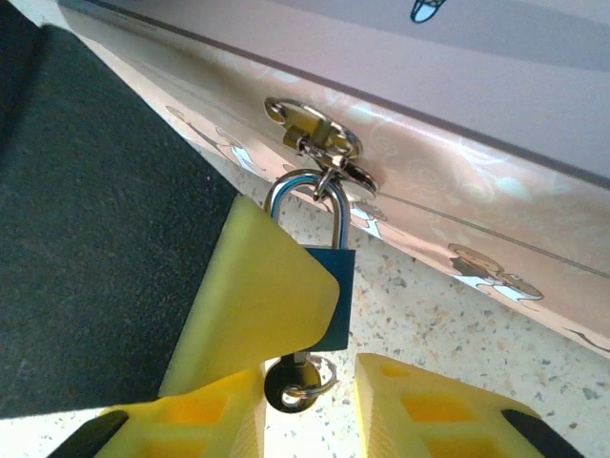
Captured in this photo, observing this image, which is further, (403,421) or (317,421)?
(317,421)

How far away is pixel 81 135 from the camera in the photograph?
49mm

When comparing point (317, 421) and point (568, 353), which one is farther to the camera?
point (317, 421)

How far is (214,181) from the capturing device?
0.187ft

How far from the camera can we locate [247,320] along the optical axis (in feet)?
0.21

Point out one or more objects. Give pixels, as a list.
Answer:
- metal ring (325, 181)

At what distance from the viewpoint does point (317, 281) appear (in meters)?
0.08

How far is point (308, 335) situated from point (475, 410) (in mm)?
35

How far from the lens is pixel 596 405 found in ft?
0.40

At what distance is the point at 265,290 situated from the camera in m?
0.07

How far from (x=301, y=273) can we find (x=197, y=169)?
2.9cm

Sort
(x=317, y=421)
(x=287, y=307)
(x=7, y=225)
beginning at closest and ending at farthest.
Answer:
1. (x=7, y=225)
2. (x=287, y=307)
3. (x=317, y=421)

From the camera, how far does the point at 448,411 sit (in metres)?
0.07

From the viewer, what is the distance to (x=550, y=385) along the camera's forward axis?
0.13 m

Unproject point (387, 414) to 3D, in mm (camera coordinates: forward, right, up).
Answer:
(63, 14, -31)

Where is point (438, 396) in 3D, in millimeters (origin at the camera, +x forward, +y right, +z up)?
(71, 25, -31)

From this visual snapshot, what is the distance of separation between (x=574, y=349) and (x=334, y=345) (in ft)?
0.31
